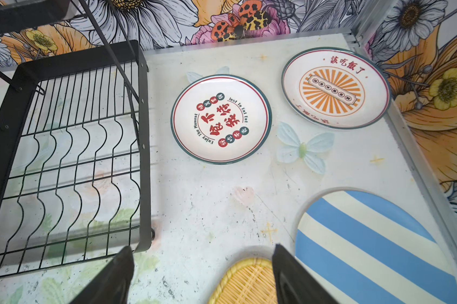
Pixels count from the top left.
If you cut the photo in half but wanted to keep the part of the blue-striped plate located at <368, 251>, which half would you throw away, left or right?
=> left
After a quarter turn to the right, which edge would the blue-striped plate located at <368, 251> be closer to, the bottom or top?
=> bottom
